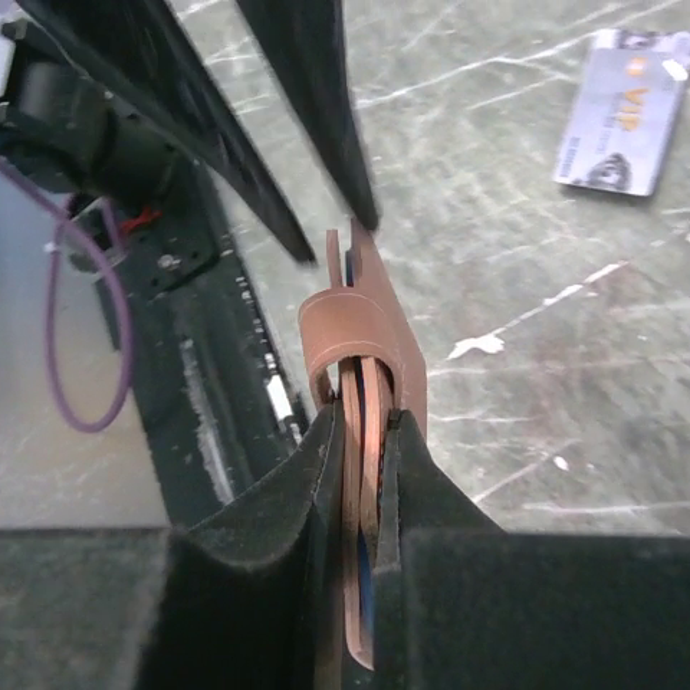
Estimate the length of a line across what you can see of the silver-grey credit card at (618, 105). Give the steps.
True span ≈ 5.6 cm
Edge pixels: (579, 94), (674, 122)
Span in pixels = √((674 − 579)² + (122 − 94)²) = 99 px
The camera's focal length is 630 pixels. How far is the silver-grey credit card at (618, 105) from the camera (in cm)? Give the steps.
Depth = focal length × true span / span in pixels = 630 × 5.6 / 99 = 35.6 cm
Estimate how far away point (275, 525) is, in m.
0.079
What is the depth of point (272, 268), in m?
0.446
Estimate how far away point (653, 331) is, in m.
0.340
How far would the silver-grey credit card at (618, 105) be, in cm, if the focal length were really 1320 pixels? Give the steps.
Depth = focal length × true span / span in pixels = 1320 × 5.6 / 99 = 74.7 cm
